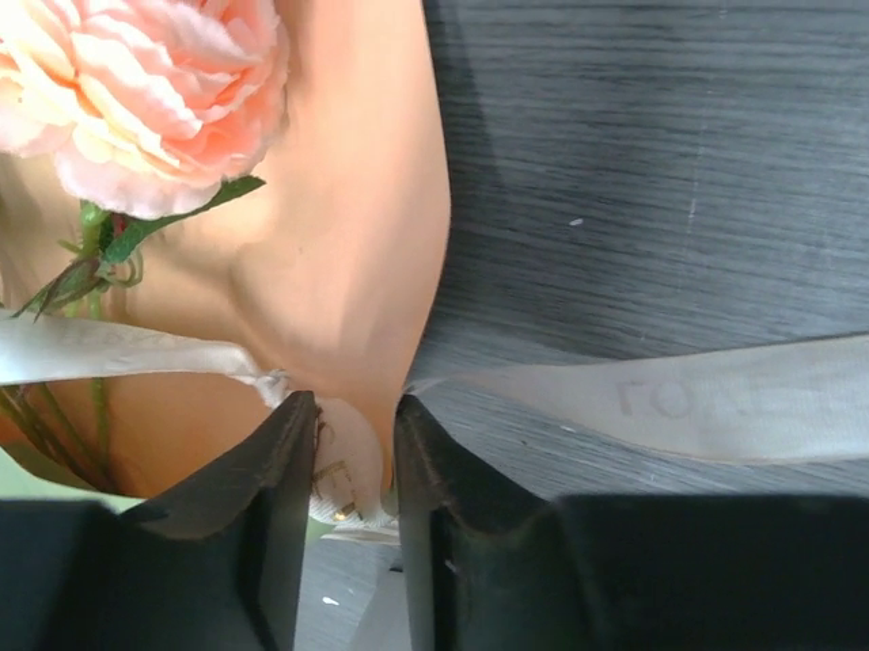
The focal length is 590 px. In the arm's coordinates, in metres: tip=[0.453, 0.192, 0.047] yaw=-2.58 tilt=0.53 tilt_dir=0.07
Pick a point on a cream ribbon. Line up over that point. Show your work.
Cream ribbon: at (732, 393)
Going straight down, the gripper lands at: (350, 404)
Error right in the image ≈ 0.084 m
Error up in the image ≈ 0.011 m
Image right, in the arm's axes = (cos(yaw), sin(yaw)) = (cos(-2.58), sin(-2.58)) = (-0.846, -0.533)
Image up, in the arm's axes = (-sin(yaw), cos(yaw)) = (0.533, -0.846)
Move = error right × image right + error up × image up = 0.084 × (-0.846, -0.533) + 0.011 × (0.533, -0.846) = (-0.065, -0.054) m
New position = tip + move = (0.453, 0.192) + (-0.065, -0.054) = (0.388, 0.138) m
Distance to move = √((-0.065)² + (-0.054)²) = 0.085 m
Lined up before the move (within 0.02 m)? 0.085 ≥ 0.02, so no
